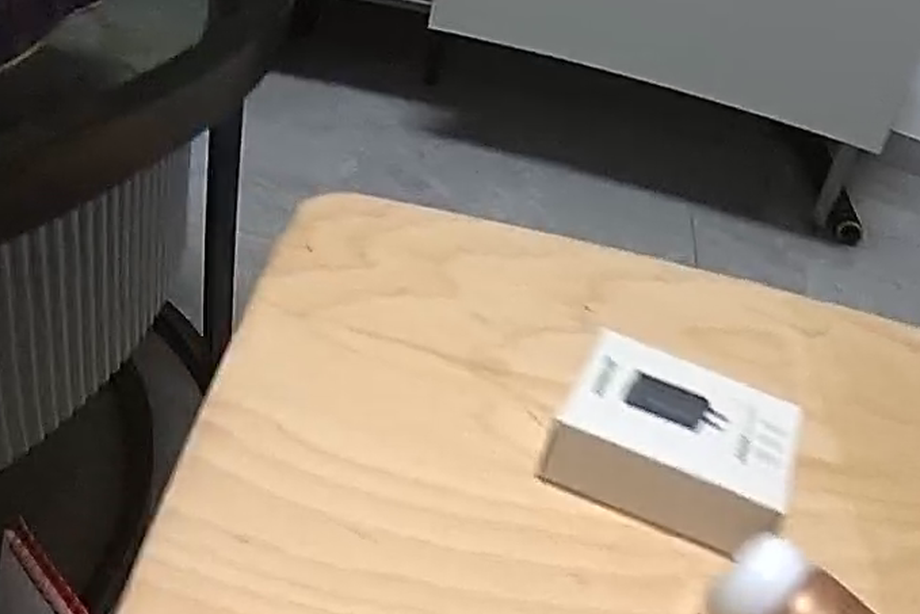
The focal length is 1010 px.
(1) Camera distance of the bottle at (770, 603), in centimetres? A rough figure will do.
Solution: Roughly 26 cm from the viewpoint.
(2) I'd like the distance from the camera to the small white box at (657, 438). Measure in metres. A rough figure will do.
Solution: The small white box at (657, 438) sits about 0.31 m away.
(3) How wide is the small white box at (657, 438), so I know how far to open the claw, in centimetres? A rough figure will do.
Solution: About 7 cm.
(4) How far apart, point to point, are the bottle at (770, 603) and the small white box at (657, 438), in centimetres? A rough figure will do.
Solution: Looks like 7 cm.
